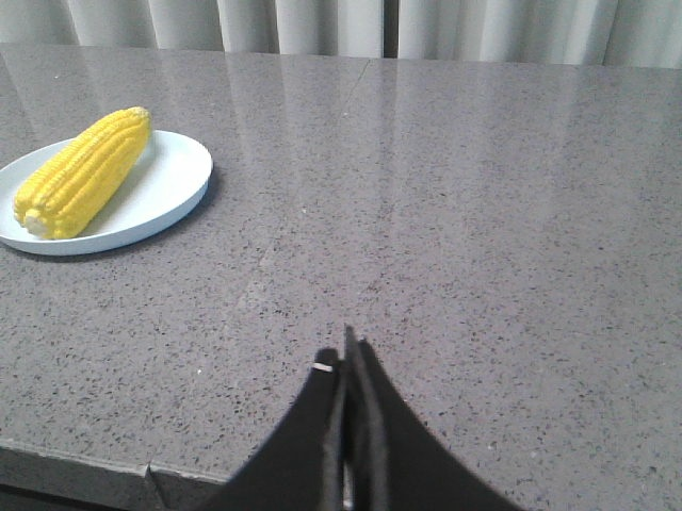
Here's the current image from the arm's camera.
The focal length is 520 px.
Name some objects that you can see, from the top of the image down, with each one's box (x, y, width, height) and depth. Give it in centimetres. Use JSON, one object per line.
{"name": "yellow corn cob", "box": [14, 106, 137, 134], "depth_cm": 37.8}
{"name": "white plate", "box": [0, 130, 212, 126], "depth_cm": 47.3}

